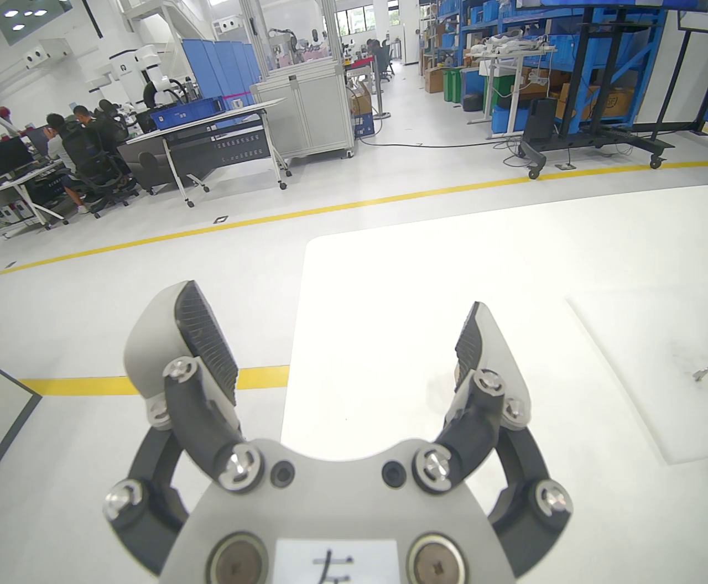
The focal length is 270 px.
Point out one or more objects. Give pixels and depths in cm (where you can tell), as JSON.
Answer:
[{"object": "small silver key", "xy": [699, 374]}, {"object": "thin white sheet", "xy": [625, 365], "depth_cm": 25.8}]

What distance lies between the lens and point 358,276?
420mm

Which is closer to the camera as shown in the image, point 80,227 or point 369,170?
point 369,170

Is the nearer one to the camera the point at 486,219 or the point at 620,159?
the point at 486,219

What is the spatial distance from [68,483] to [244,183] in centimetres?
280.1

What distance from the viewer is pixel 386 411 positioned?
274mm

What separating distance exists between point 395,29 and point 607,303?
827.0cm

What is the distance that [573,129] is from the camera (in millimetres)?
2250

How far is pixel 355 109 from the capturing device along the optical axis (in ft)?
10.543

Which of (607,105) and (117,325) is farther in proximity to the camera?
(607,105)

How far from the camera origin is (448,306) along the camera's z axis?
35.3cm

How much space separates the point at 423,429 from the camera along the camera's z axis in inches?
10.08

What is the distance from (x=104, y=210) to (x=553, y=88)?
5379mm

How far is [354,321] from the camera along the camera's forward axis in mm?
361

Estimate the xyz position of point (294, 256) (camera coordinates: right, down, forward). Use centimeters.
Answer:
(-33.1, -24.1, 176.2)

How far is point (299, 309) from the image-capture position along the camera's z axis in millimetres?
394

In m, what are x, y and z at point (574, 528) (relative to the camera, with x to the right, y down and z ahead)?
(0.181, 0.186, 0.184)

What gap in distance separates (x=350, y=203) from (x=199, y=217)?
58.24 inches
